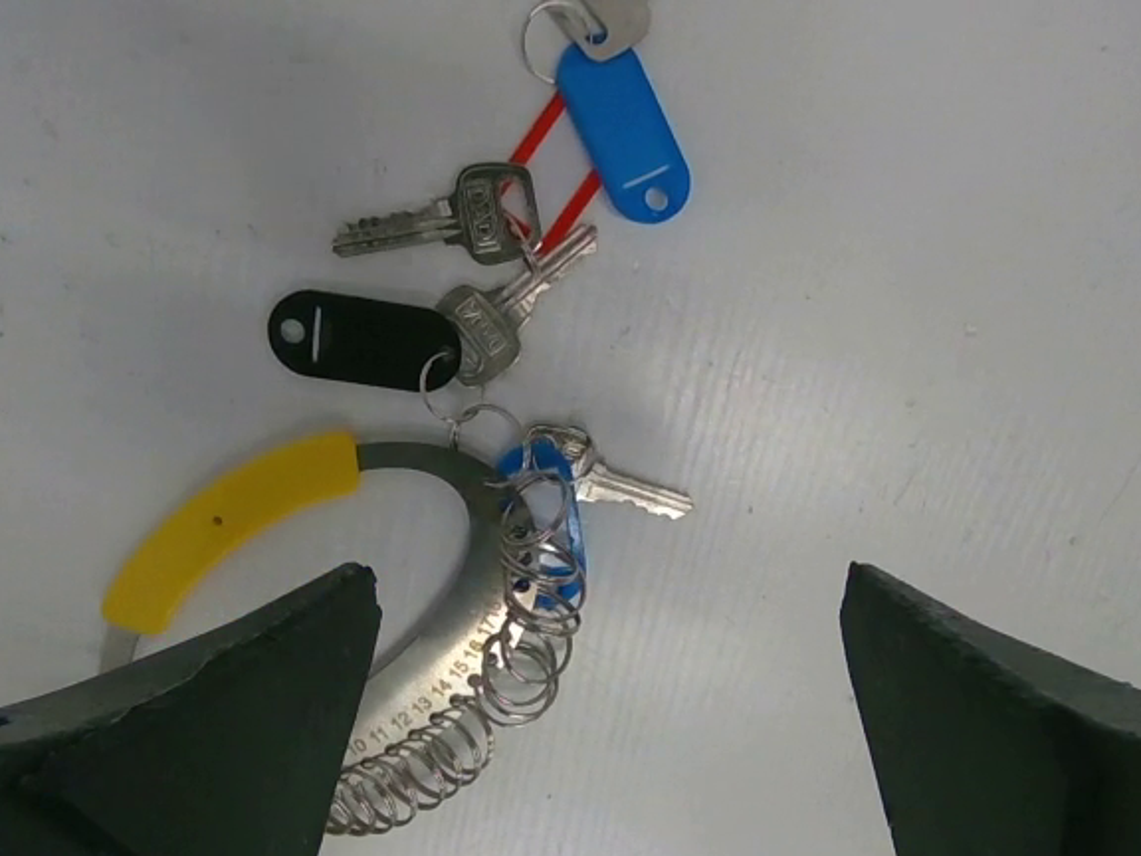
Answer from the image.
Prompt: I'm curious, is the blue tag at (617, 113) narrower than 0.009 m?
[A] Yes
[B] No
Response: B

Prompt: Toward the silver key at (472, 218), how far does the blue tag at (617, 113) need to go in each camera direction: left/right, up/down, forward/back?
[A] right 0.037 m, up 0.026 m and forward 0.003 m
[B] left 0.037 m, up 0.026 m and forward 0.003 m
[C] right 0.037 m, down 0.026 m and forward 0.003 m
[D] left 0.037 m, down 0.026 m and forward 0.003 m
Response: D

